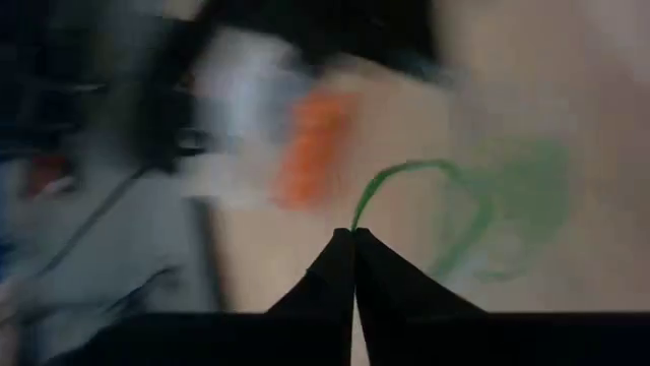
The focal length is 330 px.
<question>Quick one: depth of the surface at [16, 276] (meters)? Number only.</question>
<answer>3.096</answer>
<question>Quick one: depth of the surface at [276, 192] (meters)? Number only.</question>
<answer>0.362</answer>
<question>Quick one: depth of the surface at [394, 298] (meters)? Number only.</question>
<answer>0.065</answer>
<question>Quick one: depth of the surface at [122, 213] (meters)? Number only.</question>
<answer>2.453</answer>
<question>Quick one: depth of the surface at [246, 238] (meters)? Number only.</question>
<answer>0.436</answer>
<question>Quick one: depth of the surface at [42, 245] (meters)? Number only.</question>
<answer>3.072</answer>
